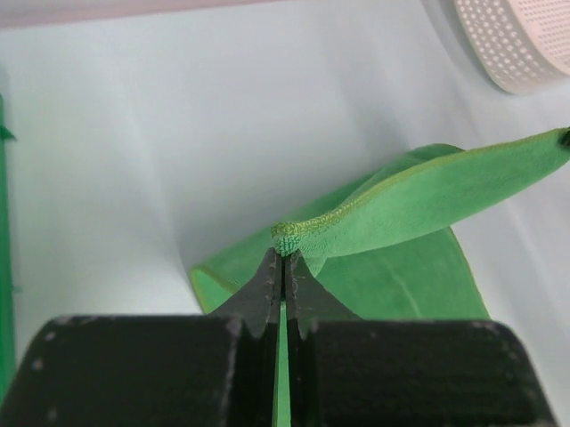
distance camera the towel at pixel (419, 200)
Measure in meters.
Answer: 0.243 meters.
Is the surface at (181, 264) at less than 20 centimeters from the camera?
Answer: No.
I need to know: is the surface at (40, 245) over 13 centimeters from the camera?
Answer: Yes.
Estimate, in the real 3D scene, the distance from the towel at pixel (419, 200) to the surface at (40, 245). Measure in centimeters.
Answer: 29.9 centimeters.
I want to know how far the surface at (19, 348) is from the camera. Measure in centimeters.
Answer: 25.8 centimeters.
